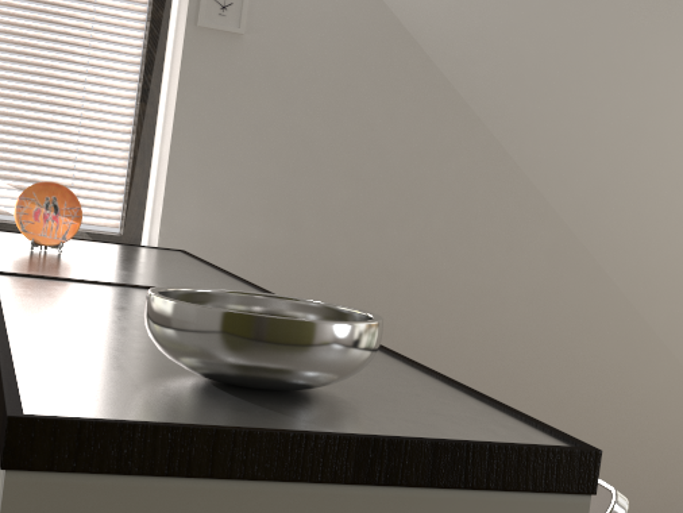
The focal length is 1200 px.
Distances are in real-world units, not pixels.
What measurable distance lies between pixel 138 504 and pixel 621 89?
4.34 meters

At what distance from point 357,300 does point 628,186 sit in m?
1.35

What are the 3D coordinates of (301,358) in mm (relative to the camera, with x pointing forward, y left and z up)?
(1458, 47, -123)

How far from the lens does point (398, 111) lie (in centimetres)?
492

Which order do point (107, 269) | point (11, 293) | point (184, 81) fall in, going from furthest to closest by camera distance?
point (184, 81), point (107, 269), point (11, 293)

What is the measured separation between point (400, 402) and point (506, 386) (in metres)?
3.67

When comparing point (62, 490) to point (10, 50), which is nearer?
point (62, 490)

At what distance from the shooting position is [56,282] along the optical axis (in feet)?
8.41

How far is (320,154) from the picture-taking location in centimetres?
484

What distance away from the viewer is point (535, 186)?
5126 mm

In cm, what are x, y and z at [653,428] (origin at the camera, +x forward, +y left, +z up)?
(540, -143, -79)

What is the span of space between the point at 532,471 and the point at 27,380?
1.94ft

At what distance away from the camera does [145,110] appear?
489 cm

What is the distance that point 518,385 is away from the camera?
5182 mm

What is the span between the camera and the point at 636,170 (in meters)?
5.26

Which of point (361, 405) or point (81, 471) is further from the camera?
point (361, 405)

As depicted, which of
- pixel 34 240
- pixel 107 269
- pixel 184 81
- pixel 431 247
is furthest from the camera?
pixel 431 247

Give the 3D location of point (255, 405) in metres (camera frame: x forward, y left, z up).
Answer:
(1.43, 0.10, -0.18)

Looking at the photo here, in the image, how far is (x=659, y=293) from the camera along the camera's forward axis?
5349 millimetres

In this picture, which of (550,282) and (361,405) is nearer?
(361,405)

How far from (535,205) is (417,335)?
2.50 feet

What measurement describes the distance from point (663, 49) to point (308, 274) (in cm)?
190

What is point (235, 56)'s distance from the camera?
15.4 feet
